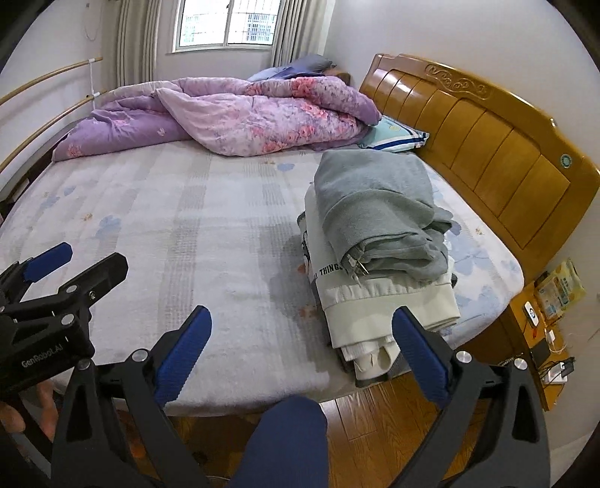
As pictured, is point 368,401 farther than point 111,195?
Yes

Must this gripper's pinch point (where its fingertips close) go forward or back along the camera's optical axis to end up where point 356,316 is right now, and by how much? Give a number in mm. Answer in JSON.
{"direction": "forward", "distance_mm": 181}

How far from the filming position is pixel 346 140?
3.189 ft

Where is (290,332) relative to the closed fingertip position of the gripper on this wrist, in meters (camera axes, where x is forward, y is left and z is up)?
(0.244, 0.017, -0.112)

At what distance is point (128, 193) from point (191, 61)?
2842mm

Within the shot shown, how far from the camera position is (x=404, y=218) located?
1.048ft

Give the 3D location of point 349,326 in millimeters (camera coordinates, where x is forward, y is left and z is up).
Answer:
(306, -69, -114)

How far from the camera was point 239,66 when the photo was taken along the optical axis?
2.344 m

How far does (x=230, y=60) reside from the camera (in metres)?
2.244

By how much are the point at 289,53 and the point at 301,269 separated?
3191 mm

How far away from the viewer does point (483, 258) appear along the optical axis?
23.76 inches

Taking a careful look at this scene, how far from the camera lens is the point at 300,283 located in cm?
44.6

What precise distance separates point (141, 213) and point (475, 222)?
115.1 cm

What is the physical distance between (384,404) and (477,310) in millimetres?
791

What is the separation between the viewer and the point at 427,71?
0.937 metres

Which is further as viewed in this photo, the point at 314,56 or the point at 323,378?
the point at 314,56

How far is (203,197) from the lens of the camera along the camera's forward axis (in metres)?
0.582

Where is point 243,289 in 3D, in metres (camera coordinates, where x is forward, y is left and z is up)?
(0.413, 0.105, -0.082)

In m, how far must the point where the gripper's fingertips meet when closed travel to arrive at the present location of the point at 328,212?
0.217

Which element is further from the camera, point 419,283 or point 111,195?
point 111,195

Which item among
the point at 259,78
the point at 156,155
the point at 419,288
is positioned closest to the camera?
the point at 419,288

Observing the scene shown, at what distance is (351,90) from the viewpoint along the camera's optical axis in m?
0.858

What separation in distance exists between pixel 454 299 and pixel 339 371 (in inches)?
9.00

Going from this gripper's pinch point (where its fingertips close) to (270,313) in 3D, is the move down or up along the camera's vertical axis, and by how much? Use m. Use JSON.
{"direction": "down", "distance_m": 0.083}

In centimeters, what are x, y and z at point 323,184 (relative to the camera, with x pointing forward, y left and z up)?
(35.3, -3.7, 9.4)

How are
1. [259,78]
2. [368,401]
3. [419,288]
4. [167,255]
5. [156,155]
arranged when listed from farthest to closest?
1. [259,78]
2. [368,401]
3. [156,155]
4. [167,255]
5. [419,288]

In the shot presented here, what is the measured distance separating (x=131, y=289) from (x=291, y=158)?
0.688 m
